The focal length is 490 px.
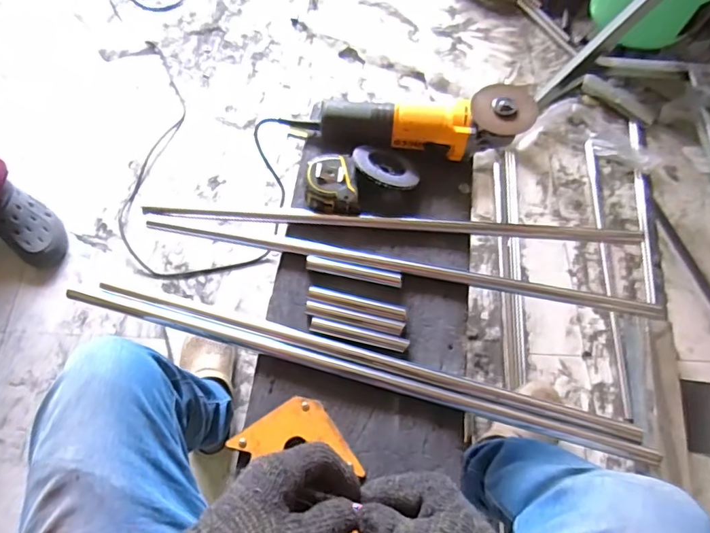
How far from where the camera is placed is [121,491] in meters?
0.399

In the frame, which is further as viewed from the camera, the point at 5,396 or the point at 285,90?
the point at 285,90

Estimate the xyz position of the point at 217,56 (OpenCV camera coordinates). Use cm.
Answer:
(-37.1, -56.2, 128.5)

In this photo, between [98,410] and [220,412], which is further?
[220,412]

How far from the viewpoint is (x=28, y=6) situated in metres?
1.309

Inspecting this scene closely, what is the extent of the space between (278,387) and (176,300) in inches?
21.12

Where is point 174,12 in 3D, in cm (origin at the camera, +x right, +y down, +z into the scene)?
(-50.5, -70.8, 132.7)

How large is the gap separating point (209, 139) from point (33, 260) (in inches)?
18.86

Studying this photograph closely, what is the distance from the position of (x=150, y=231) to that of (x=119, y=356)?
25.46 inches

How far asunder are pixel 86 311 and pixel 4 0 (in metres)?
1.006

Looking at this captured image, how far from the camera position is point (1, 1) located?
131.6 centimetres

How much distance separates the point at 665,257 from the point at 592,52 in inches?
18.74

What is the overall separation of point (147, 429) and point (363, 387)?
0.823 ft

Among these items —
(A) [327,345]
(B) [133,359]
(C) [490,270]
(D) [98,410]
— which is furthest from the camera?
(C) [490,270]

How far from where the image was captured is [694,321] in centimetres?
106.2

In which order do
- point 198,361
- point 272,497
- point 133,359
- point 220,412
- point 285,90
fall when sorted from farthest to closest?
point 285,90, point 198,361, point 220,412, point 133,359, point 272,497

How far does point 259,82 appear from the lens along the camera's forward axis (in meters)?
1.259

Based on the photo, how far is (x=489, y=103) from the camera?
64.6 centimetres

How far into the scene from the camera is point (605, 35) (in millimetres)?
947

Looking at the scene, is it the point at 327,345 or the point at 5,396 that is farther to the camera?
the point at 5,396

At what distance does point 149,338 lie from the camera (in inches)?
38.55

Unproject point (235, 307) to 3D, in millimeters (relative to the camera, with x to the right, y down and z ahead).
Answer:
(-255, 87, 1020)

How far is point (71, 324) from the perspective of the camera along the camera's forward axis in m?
0.981
